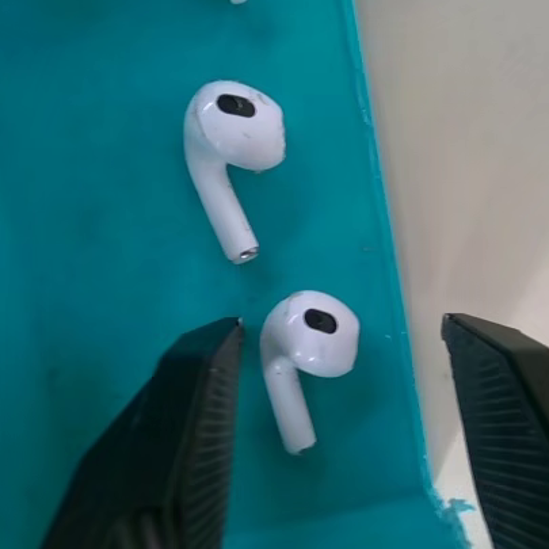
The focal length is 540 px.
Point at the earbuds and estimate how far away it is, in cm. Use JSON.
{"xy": [305, 344], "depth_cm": 9.7}
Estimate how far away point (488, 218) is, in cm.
11.7
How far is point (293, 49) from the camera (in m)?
0.107
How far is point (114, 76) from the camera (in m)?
0.102
